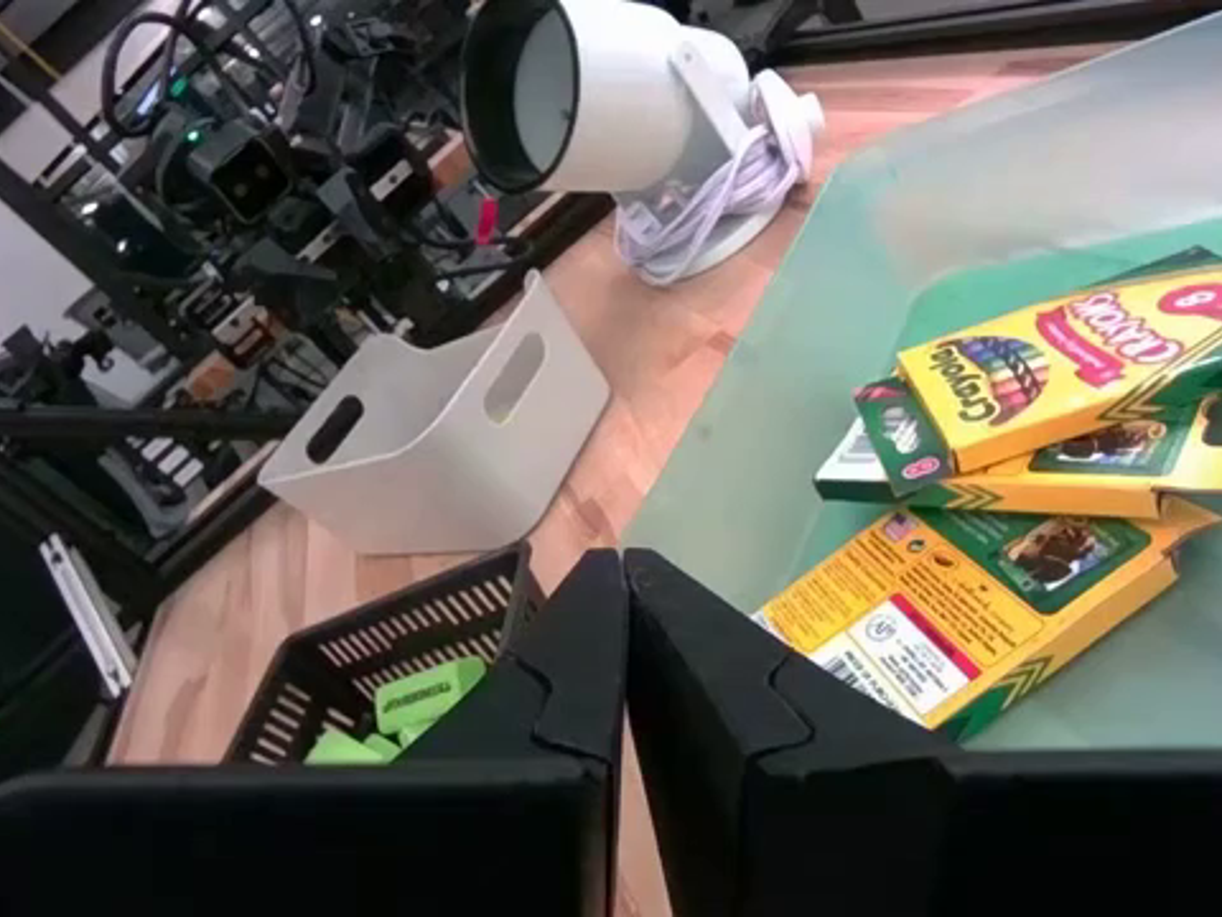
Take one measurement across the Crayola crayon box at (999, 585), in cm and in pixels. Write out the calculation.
Physical size ≈ 5.7 cm
Edges: (943, 510), (1061, 667)
Size in the image = √((1061 - 943)² + (667 - 510)²) = 196 px
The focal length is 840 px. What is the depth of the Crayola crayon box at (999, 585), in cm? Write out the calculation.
Distance = focal length × physical size / size in the image = 840 × 5.7 / 196 = 24.4 cm
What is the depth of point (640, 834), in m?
0.258
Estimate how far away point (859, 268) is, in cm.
34.0
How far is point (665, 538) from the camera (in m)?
0.261
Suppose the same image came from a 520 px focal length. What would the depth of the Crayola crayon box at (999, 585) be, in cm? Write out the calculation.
Distance = focal length × physical size / size in the image = 520 × 5.7 / 196 = 15.1 cm
